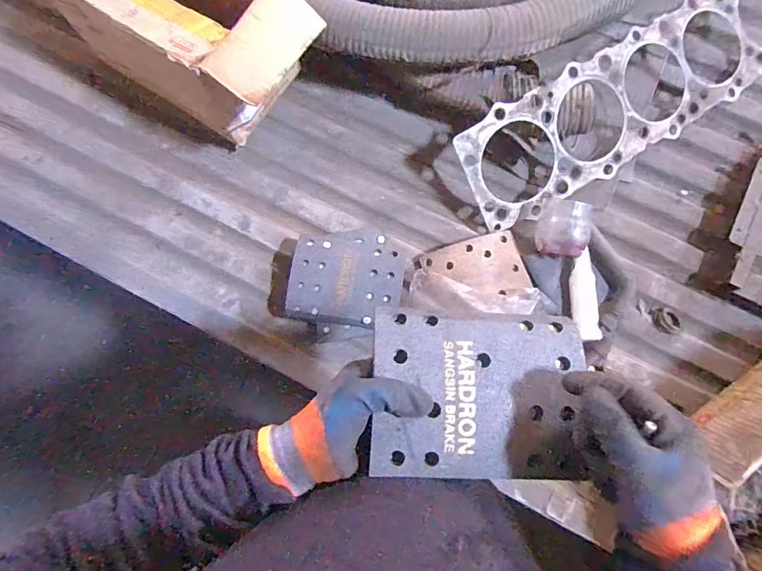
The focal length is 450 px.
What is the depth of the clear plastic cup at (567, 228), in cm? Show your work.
Edge pixels: (564, 199), (564, 257)
Real size ≈ 10.5 cm
Size in the image = 257 - 199 = 58 px
Distance = focal length · real size / size in the image = 450 · 10.5 / 58 = 81.5 cm
